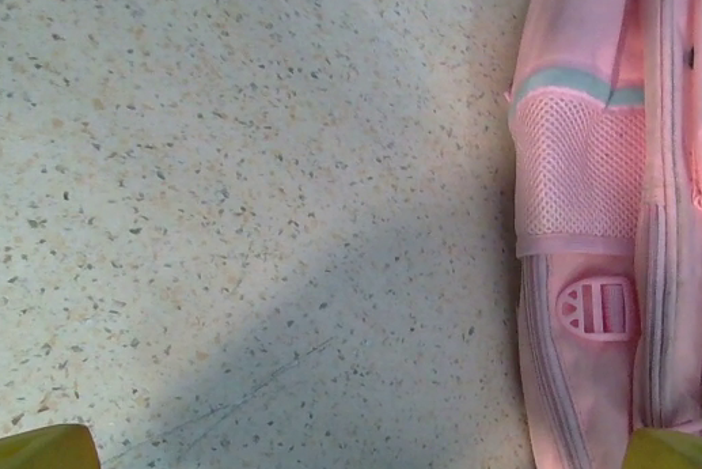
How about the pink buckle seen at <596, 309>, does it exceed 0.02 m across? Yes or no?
Yes.
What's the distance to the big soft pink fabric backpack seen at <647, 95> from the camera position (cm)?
Around 26.7 cm.
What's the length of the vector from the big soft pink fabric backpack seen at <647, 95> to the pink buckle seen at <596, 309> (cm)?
11.2 cm or so.
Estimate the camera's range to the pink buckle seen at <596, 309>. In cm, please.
Around 27.5 cm.
